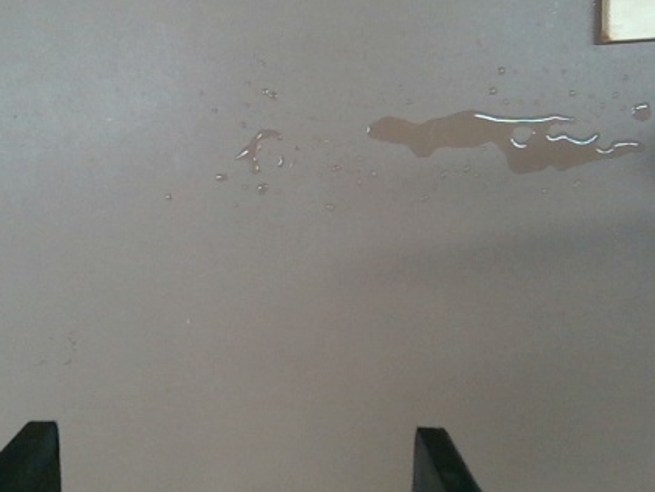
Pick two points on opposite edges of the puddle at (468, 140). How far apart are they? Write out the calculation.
Actual span ~ 27.5 cm
Edges: (369, 135), (641, 149)
Span in pixels = sqrt((641 - 369)**2 + (149 - 135)**2) = 272 px
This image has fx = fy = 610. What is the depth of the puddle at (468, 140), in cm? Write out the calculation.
Depth = focal length * actual span / span in pixels = 610 * 27.5 / 272 = 61.7 cm
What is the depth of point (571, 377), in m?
0.65
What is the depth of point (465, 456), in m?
0.67
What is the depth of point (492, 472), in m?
0.67
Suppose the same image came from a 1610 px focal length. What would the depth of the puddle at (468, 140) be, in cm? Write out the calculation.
Depth = focal length * actual span / span in pixels = 1610 * 27.5 / 272 = 162.8 cm
